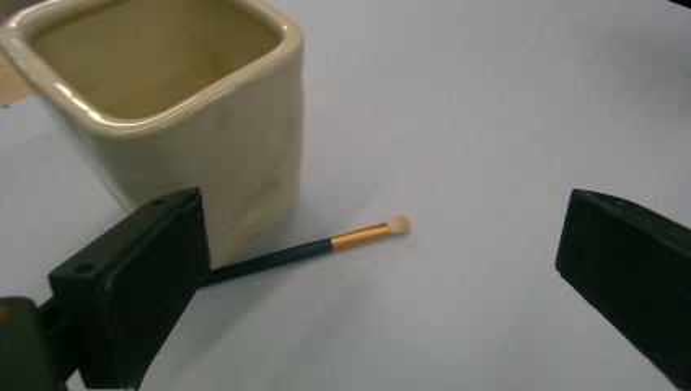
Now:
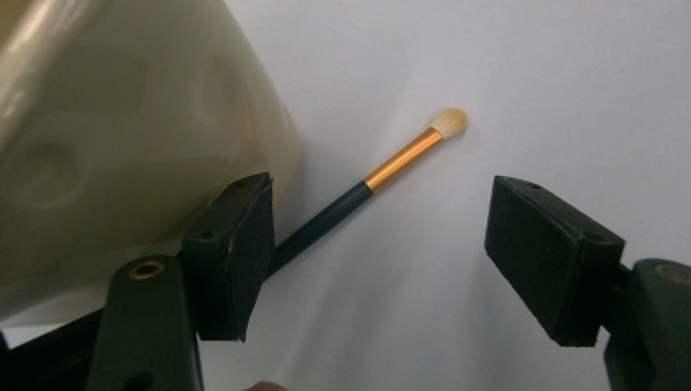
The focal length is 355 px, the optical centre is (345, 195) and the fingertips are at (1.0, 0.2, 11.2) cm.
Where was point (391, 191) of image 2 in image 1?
[345, 253]
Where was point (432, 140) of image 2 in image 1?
[383, 230]
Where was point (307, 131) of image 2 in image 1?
[305, 196]
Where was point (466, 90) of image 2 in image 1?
[416, 210]
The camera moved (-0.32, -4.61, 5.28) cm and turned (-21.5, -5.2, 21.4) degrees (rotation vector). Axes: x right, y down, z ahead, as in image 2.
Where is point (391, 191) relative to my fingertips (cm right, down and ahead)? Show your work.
Same point in image 1: (345, 253)
Lens distortion: small
With the camera's turn undone = (345, 253) rotated by (21.5, 5.2, -21.4) degrees = (373, 111)
Parallax in y = 111 − 191 = -80 px
Pixels from centre = 111 − 195 = -84 px
Depth = (focal length × move down − pixels from centre × move ahead) / parallax = (355 × (-4.61) − (-84) × 5.28) / (-80) = (-1636.55 − (-443.52)) / (-80) = -1193.03 / (-80) = 14.9 cm
Right of the camera = (x − centre x) × depth / focal length = (391 − 345) × 14.9 / 355 = 1.9 cm
Down from the camera = (y − centre y) × depth / focal length = (191 − 195) × 14.9 / 355 = -0.2 cm
From the fingertips = (right, down, depth) − fingertips = (1.9, -0.2, 14.9) − (1.0, 0.2, 11.2) = (0.9, -0.4, 3.7) cm
Between the fingers? no
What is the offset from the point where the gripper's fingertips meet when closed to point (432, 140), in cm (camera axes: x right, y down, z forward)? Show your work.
Same point in image 1: (383, 230)
Lens distortion: small
With the camera's turn undone = (383, 230) rotated by (21.5, 5.2, -21.4) degrees = (403, 73)
Parallax in y = 73 − 140 = -67 px
Pixels from centre = 73 − 195 = -122 px
Depth = (focal length × move down − pixels from centre × move ahead) / parallax = (355 × (-4.61) − (-122) × 5.28) / (-67) = (-1636.55 − (-644.16)) / (-67) = -992.39 / (-67) = 14.8 cm
Right of the camera = (x − centre x) × depth / focal length = (432 − 345) × 14.8 / 355 = 3.6 cm
Down from the camera = (y − centre y) × depth / focal length = (140 − 195) × 14.8 / 355 = -2.3 cm
From the fingertips = (right, down, depth) − fingertips = (3.6, -2.3, 14.8) − (1.0, 0.2, 11.2) = (2.6, -2.5, 3.6) cm
Between the fingers? no
